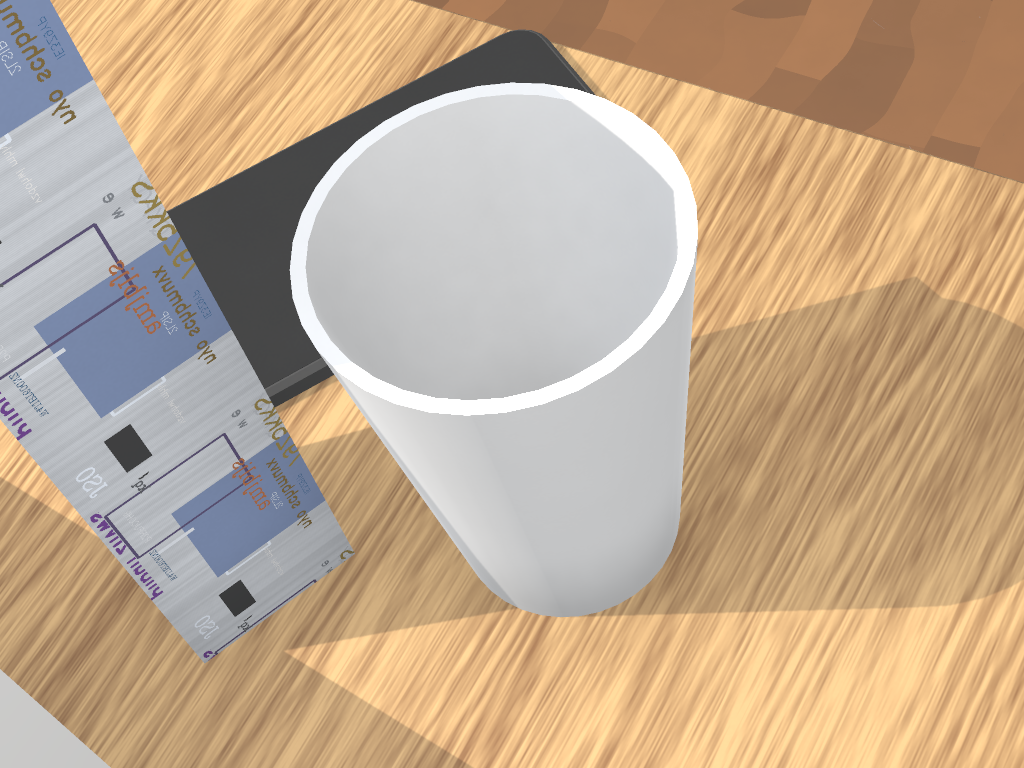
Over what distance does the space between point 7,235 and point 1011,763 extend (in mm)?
226

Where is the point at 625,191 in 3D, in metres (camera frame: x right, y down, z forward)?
(0.022, -0.038, 0.315)

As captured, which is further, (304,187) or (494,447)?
(304,187)

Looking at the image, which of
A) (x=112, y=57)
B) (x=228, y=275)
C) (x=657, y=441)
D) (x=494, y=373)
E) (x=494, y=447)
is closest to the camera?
(x=494, y=447)

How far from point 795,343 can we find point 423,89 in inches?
5.20

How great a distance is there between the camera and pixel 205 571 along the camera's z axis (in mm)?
351

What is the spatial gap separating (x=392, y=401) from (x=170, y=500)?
75 millimetres

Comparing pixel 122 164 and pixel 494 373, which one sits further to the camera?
pixel 494 373

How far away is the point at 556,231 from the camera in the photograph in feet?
1.106

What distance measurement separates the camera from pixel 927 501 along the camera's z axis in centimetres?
36.9

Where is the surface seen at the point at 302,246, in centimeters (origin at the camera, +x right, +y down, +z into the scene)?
(-3.9, -2.5, 29.7)

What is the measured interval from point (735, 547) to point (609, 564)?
1.60 inches

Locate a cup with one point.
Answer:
[511,301]

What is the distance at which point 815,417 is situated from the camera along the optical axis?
385 mm

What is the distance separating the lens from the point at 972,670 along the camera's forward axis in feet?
1.135

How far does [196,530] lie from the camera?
0.339m

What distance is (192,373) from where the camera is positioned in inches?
12.03

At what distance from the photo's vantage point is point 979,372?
1.261 ft
